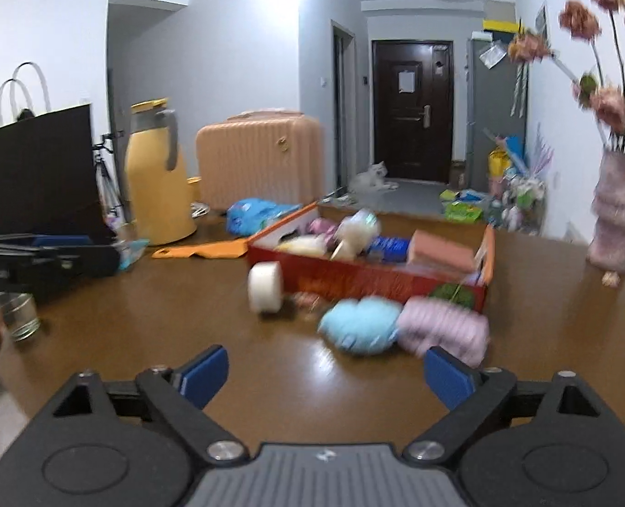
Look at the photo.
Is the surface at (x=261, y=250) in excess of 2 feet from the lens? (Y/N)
N
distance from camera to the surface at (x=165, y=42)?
10.1 feet
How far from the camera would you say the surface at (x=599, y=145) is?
3.1 feet
